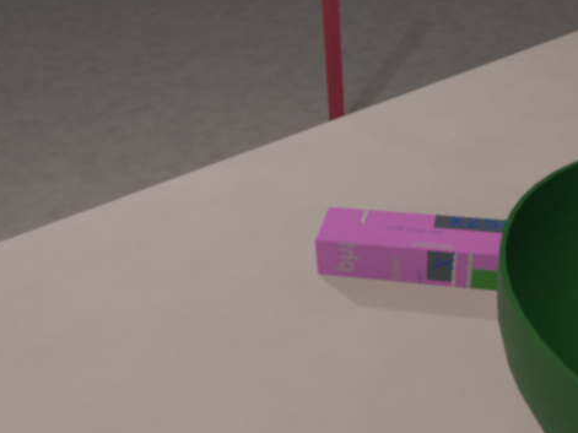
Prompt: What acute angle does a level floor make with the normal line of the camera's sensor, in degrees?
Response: 32°.

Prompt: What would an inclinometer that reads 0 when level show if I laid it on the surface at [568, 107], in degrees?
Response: 0°.

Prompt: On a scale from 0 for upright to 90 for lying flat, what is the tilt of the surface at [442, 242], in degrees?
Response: 90°.

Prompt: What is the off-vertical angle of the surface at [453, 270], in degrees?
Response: 0°.

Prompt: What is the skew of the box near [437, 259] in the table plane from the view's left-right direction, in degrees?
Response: 16°.

